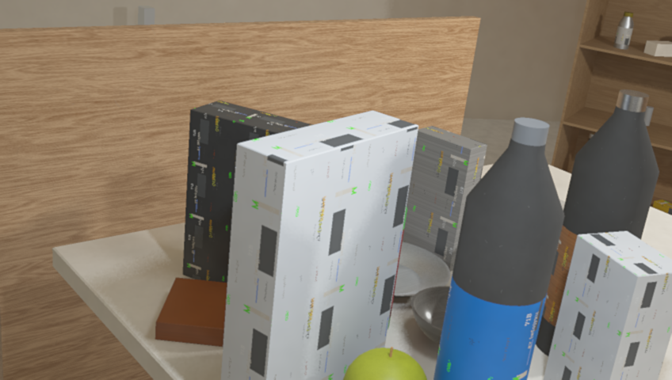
1. How far from the box near x=193, y=313 is the bottle near x=502, y=264? A rough figure will do. Tell me briefly.
Roughly 37 cm.
2. Can you measure pixel x=329, y=192 to pixel x=653, y=369? A rough figure will do. Tell me briefly.
Around 38 cm.
3. How far is the box near x=193, y=313 from where the picture was taken? A rough figure will do. Tell me briefly.
Roughly 91 cm from the viewpoint.
4. How far into the scene is pixel x=19, y=172, counting from the camera? A rough figure will do. Answer in a sentence.
I'd estimate 122 cm.
5. Between pixel x=133, y=352 and pixel x=127, y=176, how far is it? A rough figure will do. Tell me briefly.
48 cm
6. What is the distance between the camera and the bottle near x=502, y=264? A rough figure will do. Tell me briefly.
Close to 72 cm.
7. Compute the depth of pixel x=329, y=192 in camera coordinates. A rough figure will do. Answer in a sentence.
It's roughly 72 cm from the lens.
